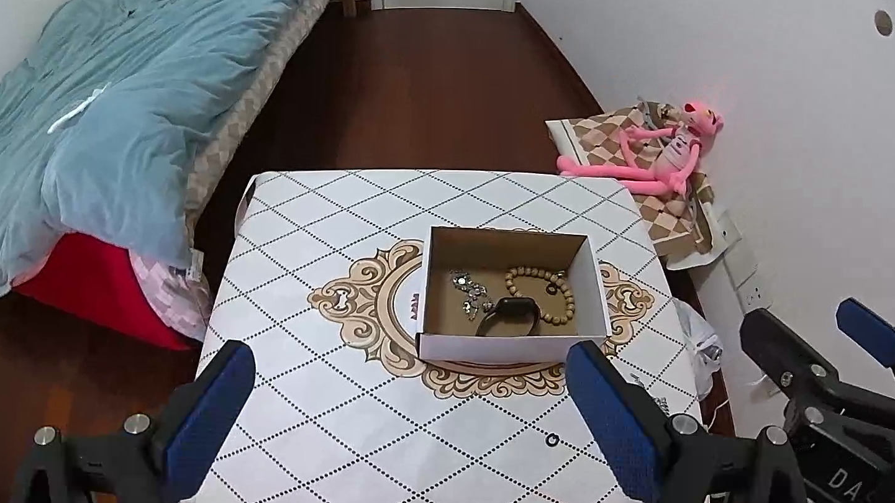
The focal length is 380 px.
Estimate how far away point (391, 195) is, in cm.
51.6
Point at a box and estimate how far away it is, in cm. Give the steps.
Position in the image: (482, 251)
Edge pixels: (512, 364), (518, 230)
Size in pixels = √((518 − 512)² + (364 − 230)²) = 134 px
True size ≈ 13.8 cm
Depth = focal length × true size ÷ size in pixels = 380 × 13.8 ÷ 134 = 39.1 cm
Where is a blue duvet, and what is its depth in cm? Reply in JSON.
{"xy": [89, 136], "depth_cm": 38.2}
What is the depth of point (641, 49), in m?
0.961
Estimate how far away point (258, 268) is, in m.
0.444
